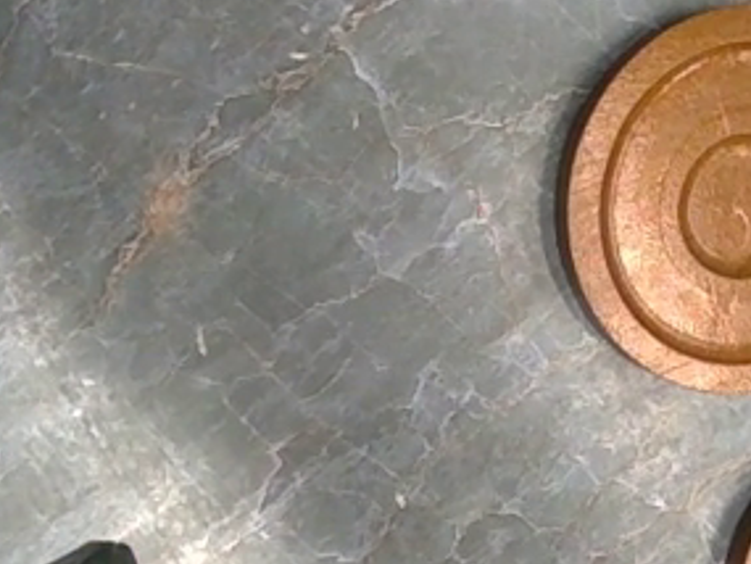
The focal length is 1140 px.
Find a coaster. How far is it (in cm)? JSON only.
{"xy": [747, 154], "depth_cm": 32.4}
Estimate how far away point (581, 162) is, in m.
0.309
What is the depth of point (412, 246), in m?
0.314
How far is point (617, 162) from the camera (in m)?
0.311
